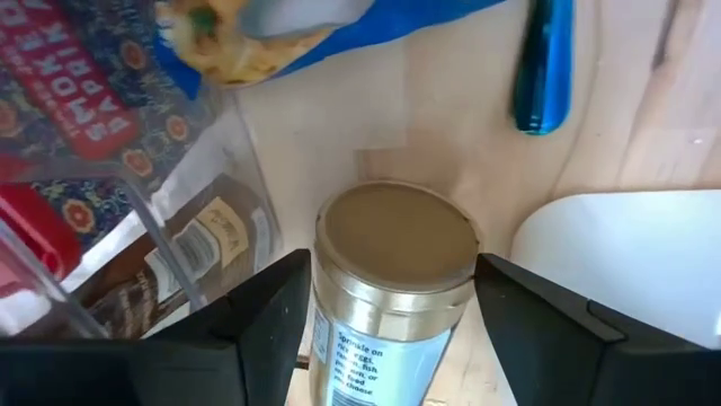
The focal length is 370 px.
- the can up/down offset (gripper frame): Up 0.7 cm.
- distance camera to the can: 11.2 cm.
